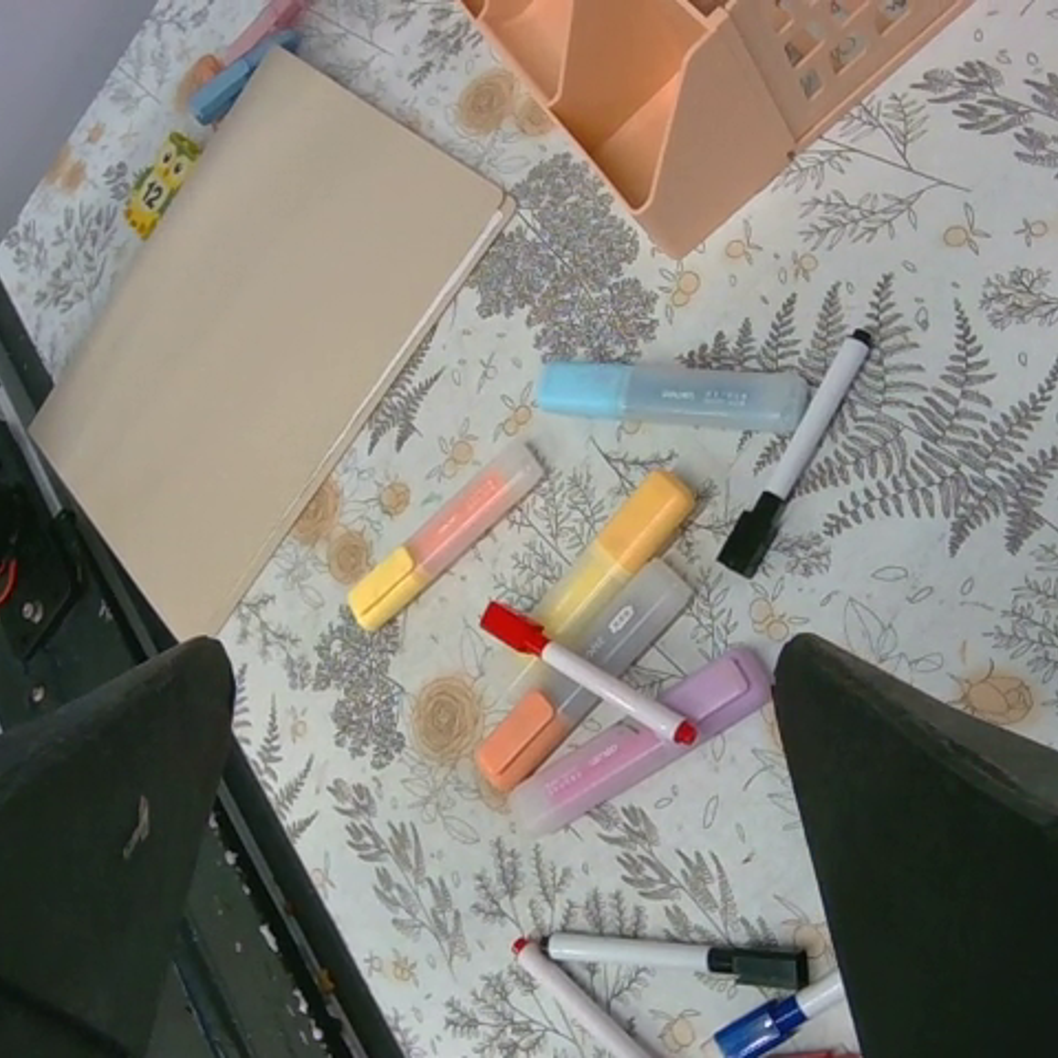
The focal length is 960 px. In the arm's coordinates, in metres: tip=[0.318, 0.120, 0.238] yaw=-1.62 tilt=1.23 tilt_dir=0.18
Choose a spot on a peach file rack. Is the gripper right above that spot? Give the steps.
Peach file rack: at (688, 87)
Where the gripper would land: (863, 748)
Offset right in the picture ≈ -0.019 m
Offset up in the picture ≈ 0.233 m
Picture right, in the arm's axes = (cos(yaw), sin(yaw)) = (cos(-1.62), sin(-1.62)) = (-0.049, -0.999)
Picture up, in the arm's axes = (-sin(yaw), cos(yaw)) = (0.999, -0.049)
Move = offset right × picture right + offset up × picture up = -0.019 × (-0.049, -0.999) + 0.233 × (0.999, -0.049) = (0.234, 0.008) m
Goal = tip + move = (0.318, 0.120) + (0.234, 0.008) = (0.552, 0.128) m
Distance to move = √(0.234² + 0.008²) = 0.234 m
Lined up (within 0.02 m)? 0.234 ≥ 0.02, so no
